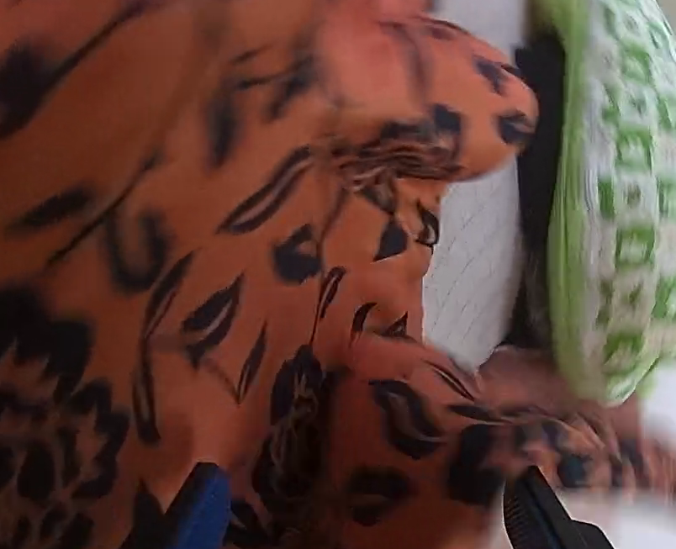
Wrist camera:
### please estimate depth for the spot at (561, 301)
17.0 inches

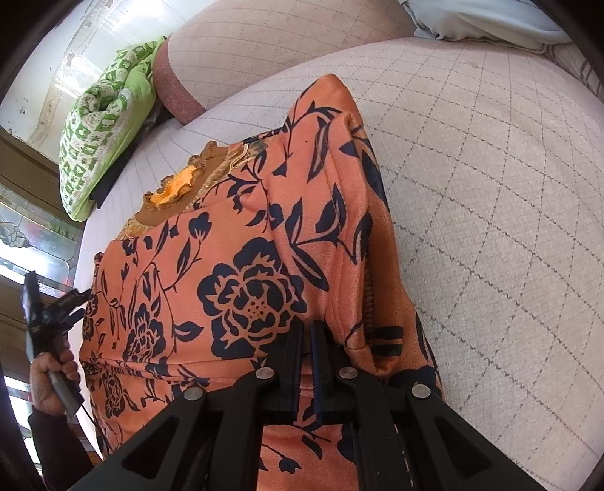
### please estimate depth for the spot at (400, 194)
5.0 inches

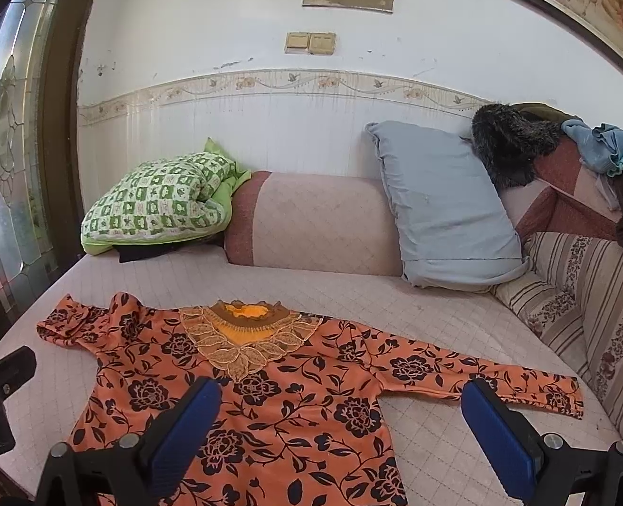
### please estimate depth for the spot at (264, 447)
11.7 inches

